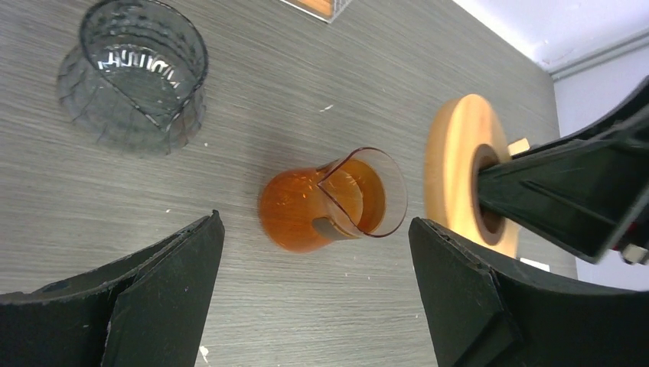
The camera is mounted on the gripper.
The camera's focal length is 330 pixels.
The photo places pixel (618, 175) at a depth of sixteen centimetres.
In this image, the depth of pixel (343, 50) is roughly forty-five centimetres.
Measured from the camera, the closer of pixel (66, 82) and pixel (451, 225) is pixel (451, 225).
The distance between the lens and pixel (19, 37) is twenty-six centimetres.
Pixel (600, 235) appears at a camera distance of seventeen centimetres.
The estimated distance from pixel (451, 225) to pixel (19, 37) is thirty-four centimetres.
